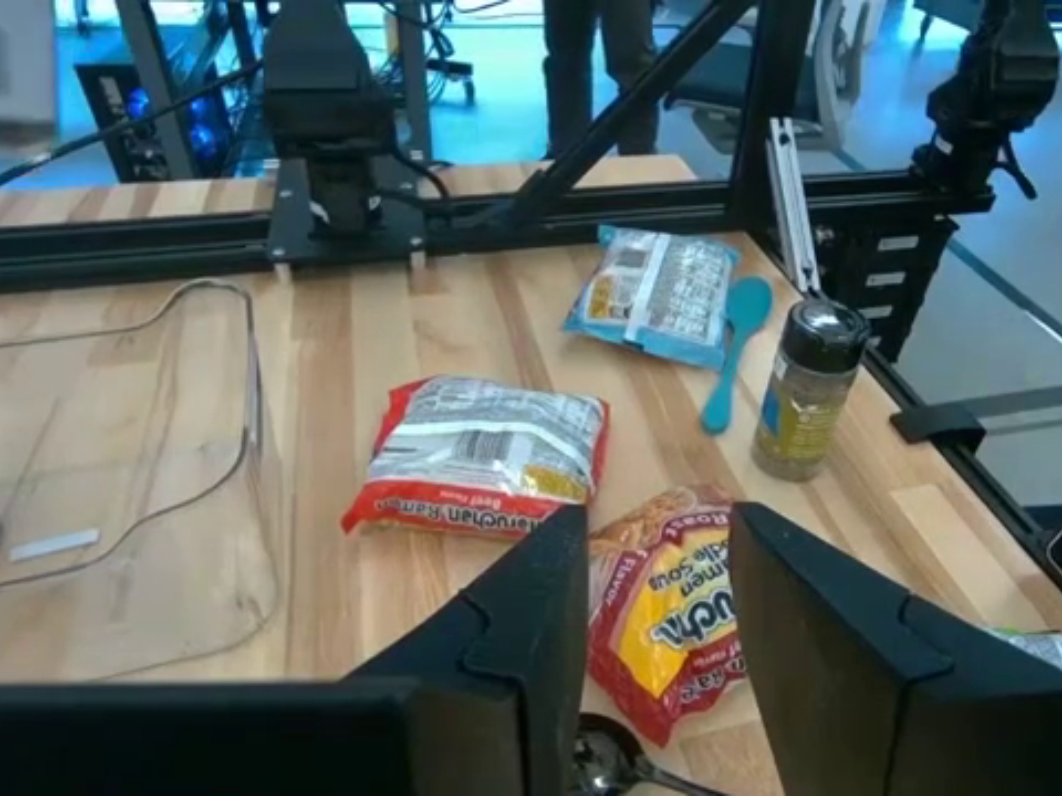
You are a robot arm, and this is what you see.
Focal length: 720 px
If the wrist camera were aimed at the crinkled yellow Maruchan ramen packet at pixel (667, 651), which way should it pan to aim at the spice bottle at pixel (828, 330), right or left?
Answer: Right.
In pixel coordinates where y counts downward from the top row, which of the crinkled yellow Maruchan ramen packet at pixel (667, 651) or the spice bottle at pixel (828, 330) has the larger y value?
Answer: The crinkled yellow Maruchan ramen packet.
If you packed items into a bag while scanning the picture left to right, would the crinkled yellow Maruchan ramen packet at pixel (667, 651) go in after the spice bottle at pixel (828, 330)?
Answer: No.
